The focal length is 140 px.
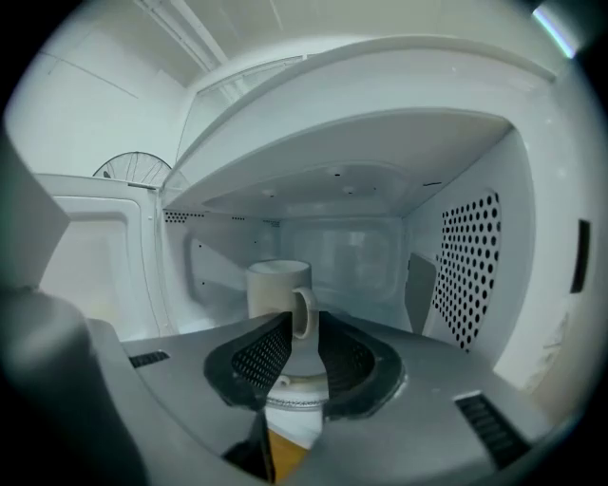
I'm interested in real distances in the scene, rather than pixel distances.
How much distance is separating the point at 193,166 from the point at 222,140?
4.3cm

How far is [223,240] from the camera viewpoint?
0.780 ft

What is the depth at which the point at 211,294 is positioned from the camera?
218 mm

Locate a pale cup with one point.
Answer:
[275,285]

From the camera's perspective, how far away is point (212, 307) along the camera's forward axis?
21.6 cm

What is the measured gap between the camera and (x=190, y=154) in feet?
0.281

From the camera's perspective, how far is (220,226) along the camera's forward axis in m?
0.231

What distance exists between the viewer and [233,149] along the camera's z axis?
0.060 metres

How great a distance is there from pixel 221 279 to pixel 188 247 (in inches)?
3.30

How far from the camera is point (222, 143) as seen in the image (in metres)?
0.064

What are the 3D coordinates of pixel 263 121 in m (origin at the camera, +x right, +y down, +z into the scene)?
(-0.018, -0.052, 0.049)

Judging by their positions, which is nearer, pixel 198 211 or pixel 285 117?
pixel 285 117

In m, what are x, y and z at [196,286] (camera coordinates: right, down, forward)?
(-0.176, 0.071, 0.195)

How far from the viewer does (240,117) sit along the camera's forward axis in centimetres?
5.5

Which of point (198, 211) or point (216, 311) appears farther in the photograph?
point (216, 311)

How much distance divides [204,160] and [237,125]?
0.037 m

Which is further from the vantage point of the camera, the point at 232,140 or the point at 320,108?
the point at 232,140

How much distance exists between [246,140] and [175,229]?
0.630 ft
